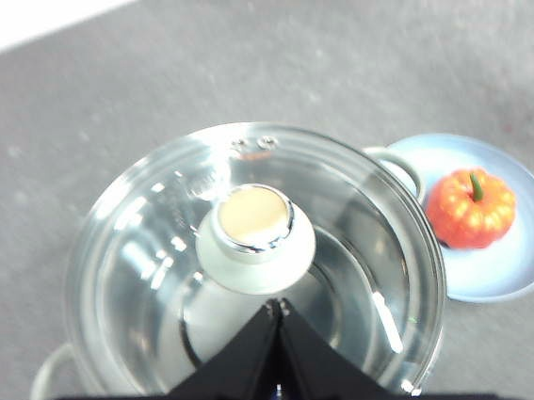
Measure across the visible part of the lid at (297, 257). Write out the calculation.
True size ≈ 24.5 cm
Edge pixels: (71, 258), (440, 257)
Apparent size = √((440 - 71)² + (258 - 257)²) = 369 px
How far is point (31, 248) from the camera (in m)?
0.448
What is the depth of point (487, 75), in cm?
58.2
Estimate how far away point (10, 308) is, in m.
0.413
